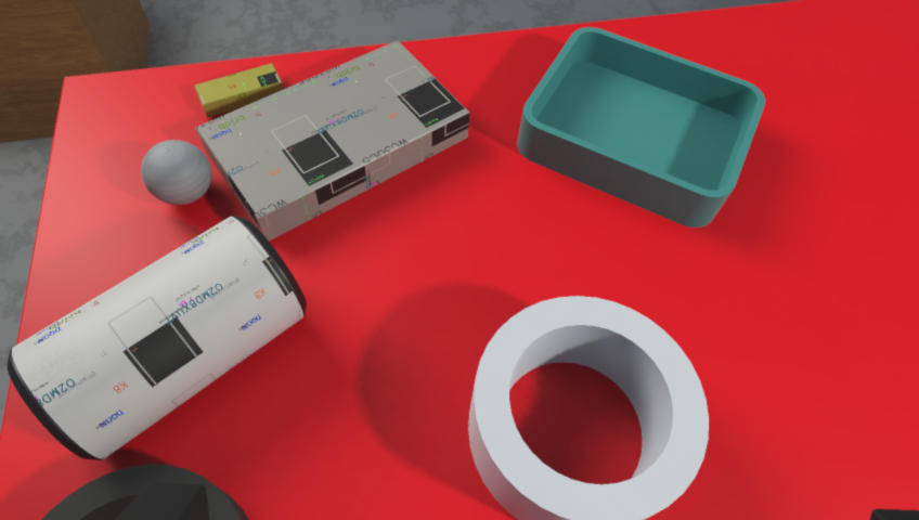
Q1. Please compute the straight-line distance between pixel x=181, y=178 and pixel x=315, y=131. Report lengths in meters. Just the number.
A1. 0.086

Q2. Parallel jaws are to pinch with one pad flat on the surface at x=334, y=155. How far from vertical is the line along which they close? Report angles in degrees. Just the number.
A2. 0

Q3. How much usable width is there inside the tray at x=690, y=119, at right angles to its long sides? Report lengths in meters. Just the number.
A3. 0.105

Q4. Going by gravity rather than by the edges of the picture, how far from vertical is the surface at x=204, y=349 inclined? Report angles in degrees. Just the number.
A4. 28

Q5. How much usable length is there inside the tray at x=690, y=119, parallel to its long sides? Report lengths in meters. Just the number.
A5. 0.132

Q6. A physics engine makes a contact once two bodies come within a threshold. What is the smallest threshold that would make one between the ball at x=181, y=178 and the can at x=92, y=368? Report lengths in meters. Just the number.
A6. 0.051

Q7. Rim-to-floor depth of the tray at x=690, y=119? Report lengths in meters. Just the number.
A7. 0.027

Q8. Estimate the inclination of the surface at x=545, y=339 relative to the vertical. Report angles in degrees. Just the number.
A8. 1

